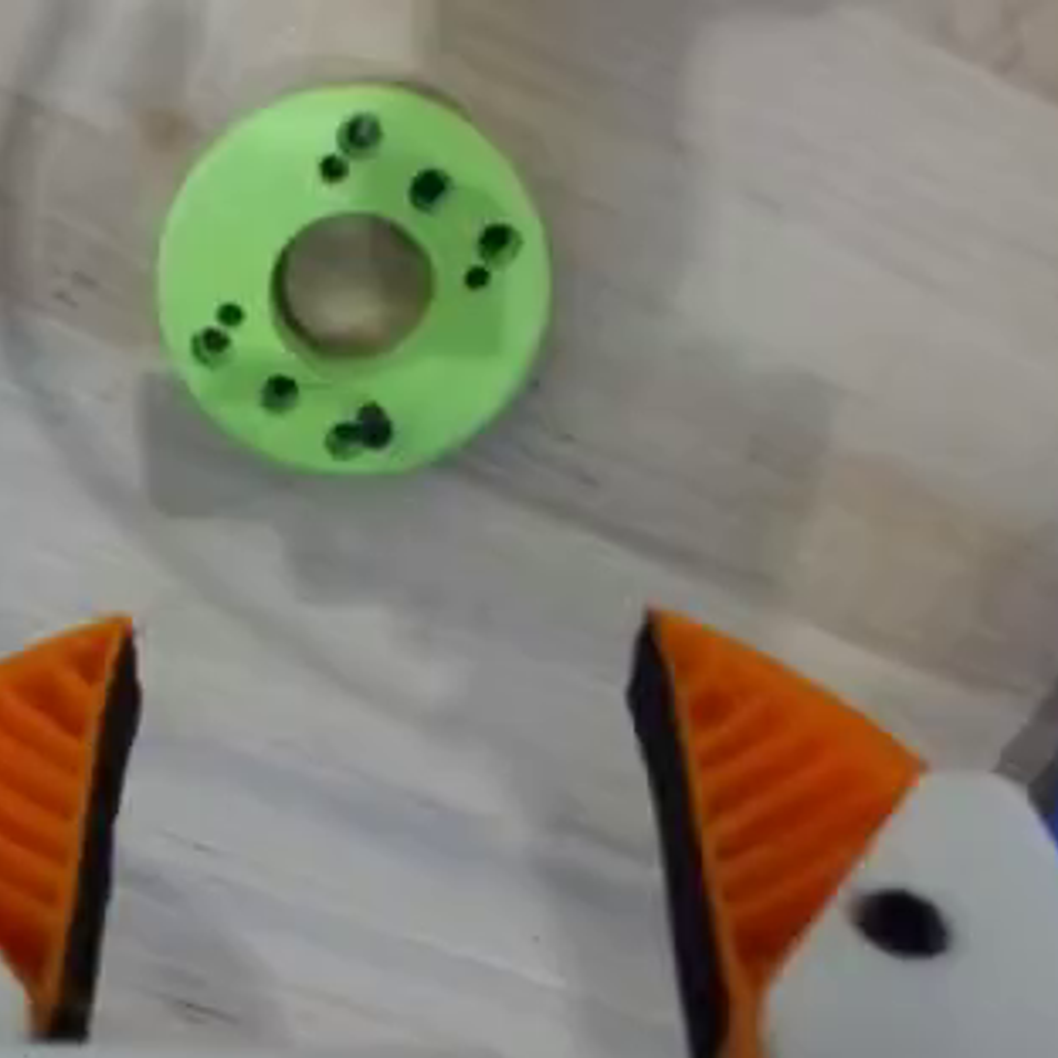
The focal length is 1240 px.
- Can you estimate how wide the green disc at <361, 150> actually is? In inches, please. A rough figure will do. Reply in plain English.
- Somewhere near 3 inches.
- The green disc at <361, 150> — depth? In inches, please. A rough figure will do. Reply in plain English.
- Close to 11 inches.
